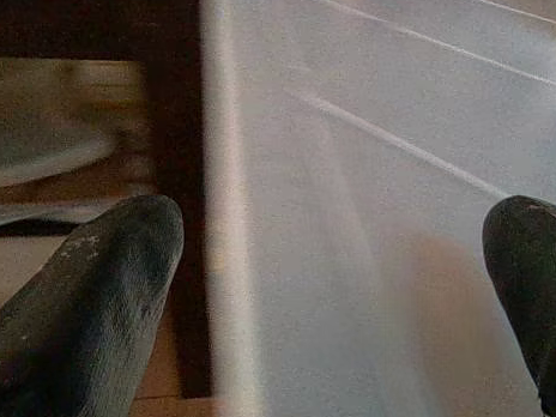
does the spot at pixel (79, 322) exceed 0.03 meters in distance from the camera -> Yes
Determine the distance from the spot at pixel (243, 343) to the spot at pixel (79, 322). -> Close to 0.056 meters.
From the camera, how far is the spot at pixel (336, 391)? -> It's 0.103 meters away.
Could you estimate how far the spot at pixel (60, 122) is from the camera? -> Roughly 0.889 meters from the viewpoint.
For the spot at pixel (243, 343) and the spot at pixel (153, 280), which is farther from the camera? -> I'd go with the spot at pixel (243, 343).
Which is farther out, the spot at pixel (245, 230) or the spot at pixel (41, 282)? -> The spot at pixel (245, 230), it's more distant.
